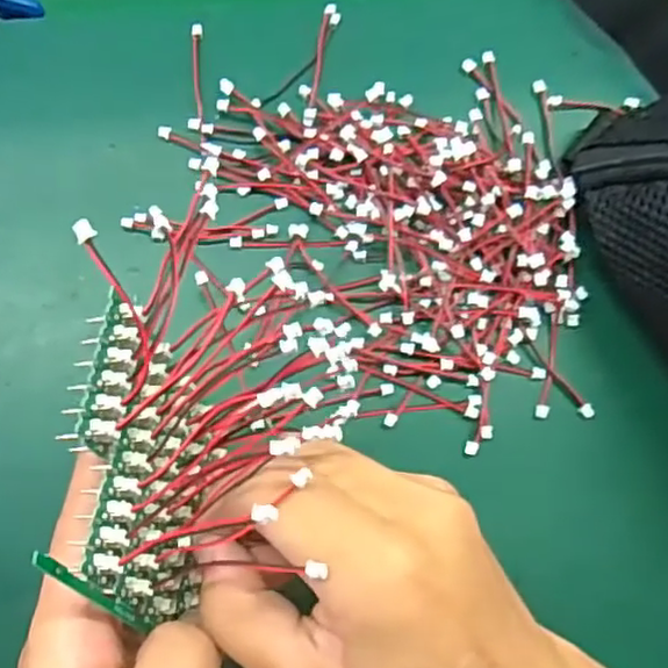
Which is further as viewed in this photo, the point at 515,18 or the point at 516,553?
the point at 515,18

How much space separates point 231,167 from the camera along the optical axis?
12.58 inches

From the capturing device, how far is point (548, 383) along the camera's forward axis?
0.32 meters

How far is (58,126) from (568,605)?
0.28m

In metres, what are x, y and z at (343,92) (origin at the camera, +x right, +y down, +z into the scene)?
(0.000, -0.096, 0.333)

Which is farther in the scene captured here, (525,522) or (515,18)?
(515,18)

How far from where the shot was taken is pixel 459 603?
0.19 meters

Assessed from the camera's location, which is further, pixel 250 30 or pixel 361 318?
pixel 250 30

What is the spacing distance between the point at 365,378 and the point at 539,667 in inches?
5.16

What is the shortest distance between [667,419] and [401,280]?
12.0 cm

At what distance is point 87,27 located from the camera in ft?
1.09

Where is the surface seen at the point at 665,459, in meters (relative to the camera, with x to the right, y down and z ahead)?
(0.128, 0.053, 0.319)

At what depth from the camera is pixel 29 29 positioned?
0.33 meters

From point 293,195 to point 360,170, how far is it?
1.14 inches

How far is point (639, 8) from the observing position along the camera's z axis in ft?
1.18

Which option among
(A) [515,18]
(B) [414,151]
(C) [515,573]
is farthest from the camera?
(A) [515,18]

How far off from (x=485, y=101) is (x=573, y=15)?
5.8cm

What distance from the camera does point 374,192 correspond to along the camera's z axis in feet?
1.05

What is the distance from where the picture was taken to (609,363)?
32.6cm

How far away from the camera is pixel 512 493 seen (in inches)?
11.91

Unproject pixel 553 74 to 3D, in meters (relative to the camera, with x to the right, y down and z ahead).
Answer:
(0.087, -0.104, 0.356)

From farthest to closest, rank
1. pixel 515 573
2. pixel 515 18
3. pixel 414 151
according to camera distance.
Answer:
pixel 515 18, pixel 414 151, pixel 515 573

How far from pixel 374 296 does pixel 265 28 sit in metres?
0.13
